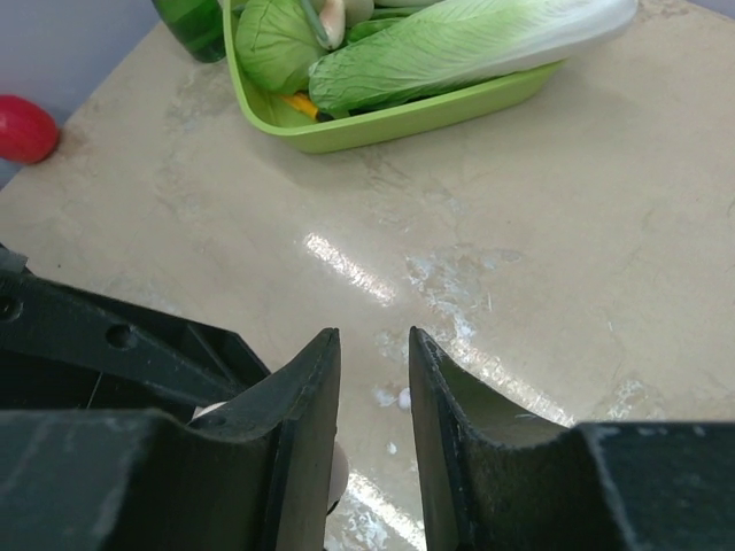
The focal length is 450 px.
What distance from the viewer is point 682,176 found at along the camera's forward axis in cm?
45.4

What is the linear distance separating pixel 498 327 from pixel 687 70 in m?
0.35

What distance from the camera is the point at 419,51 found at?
1.338 feet

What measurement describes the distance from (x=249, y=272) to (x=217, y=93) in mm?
245

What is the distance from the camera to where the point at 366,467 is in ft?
1.39

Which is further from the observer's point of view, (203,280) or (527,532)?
(203,280)

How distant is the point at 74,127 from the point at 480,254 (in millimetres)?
543

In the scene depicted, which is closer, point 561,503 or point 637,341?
point 561,503

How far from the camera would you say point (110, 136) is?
22.43 inches

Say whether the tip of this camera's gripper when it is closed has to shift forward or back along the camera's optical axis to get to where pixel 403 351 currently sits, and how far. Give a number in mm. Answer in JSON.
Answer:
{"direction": "forward", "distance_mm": 297}

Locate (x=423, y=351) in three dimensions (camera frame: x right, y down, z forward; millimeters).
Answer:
(12, 18, 118)

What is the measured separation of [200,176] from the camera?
535 mm

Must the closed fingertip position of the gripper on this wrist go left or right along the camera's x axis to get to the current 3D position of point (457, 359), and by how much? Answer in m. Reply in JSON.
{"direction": "right", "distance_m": 0.080}

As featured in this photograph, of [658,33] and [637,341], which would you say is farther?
[658,33]

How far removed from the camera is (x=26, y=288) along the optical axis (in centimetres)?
13.8

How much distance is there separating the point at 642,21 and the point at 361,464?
1.876 feet

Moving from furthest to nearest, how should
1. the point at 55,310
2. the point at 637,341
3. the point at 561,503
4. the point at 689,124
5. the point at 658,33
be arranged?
1. the point at 658,33
2. the point at 689,124
3. the point at 637,341
4. the point at 55,310
5. the point at 561,503

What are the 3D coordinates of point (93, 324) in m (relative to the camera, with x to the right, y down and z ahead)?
(-0.094, 0.014, 0.148)

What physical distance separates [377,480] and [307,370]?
35.7 cm

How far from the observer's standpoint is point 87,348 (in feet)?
0.48

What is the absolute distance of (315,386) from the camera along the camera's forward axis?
92mm

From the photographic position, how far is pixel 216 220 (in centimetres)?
51.5

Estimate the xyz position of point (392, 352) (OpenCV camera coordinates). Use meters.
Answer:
(0.015, 0.070, 0.448)

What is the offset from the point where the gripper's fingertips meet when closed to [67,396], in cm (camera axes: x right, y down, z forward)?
(-11.1, 2.4, 1.3)

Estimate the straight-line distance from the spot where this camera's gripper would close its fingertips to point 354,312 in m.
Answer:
0.32

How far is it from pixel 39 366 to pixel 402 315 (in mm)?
334

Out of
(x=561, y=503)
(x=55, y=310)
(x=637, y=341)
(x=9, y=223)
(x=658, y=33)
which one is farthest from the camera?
(x=9, y=223)
